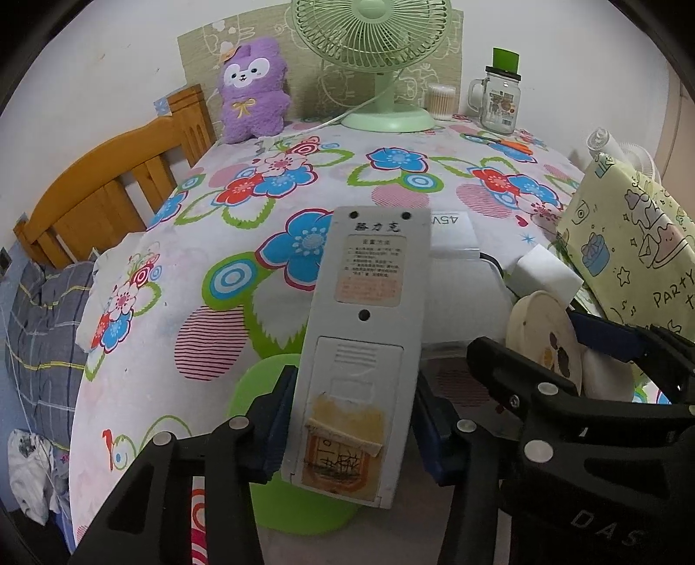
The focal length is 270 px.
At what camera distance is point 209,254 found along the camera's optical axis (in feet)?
0.662

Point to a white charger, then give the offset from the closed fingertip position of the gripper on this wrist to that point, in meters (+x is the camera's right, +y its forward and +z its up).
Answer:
(452, 237), offset (0.061, 0.018, 0.074)

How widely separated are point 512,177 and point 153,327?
15.84 inches

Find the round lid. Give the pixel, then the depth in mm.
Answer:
(545,339), 97 mm

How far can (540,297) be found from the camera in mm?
106

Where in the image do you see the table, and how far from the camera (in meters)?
[209, 270], 0.189 meters

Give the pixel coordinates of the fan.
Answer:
(378,57)

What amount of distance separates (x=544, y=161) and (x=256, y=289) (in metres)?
0.473

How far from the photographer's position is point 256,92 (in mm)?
328

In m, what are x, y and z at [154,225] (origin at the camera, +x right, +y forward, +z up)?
(-0.238, 0.250, 0.095)

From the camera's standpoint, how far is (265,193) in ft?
0.831

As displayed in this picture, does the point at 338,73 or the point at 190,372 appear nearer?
the point at 190,372

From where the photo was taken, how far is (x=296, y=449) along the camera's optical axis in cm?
8.2

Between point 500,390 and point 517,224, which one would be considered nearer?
point 500,390

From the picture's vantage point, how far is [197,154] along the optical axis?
437 mm

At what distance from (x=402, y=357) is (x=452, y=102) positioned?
55.2cm

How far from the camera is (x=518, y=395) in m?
0.069

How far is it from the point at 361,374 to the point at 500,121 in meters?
0.541

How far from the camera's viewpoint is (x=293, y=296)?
0.167 m

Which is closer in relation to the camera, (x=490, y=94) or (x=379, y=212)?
(x=379, y=212)

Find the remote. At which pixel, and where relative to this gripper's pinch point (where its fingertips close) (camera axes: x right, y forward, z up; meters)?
[365,339], offset (0.005, -0.041, 0.023)

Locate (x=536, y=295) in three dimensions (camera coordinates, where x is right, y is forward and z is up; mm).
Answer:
(89, 105, 4)
